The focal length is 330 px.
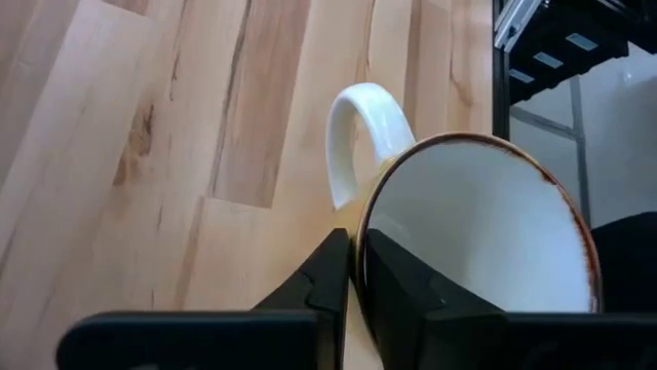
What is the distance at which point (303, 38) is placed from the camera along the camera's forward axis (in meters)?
0.24

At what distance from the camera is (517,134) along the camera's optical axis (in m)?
1.53

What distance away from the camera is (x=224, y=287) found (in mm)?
188

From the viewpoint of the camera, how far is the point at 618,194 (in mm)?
1745

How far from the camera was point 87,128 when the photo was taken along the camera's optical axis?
0.18 meters

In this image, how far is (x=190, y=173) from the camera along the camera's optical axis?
19.4 centimetres

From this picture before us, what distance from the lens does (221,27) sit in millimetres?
220

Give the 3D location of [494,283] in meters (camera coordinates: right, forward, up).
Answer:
(0.063, 0.128, -0.037)

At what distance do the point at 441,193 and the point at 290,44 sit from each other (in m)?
0.17

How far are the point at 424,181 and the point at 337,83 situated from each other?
0.15 metres

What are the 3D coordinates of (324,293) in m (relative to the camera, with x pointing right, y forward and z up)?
(-0.001, 0.064, -0.020)

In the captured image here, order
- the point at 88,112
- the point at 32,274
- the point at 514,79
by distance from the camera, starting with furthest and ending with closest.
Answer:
the point at 514,79 → the point at 88,112 → the point at 32,274

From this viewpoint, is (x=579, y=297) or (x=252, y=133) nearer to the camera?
(x=579, y=297)

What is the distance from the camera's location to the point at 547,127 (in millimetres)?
1630

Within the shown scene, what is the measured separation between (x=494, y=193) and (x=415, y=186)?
0.101 ft

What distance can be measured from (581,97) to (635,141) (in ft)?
1.65

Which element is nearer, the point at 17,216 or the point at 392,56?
the point at 17,216
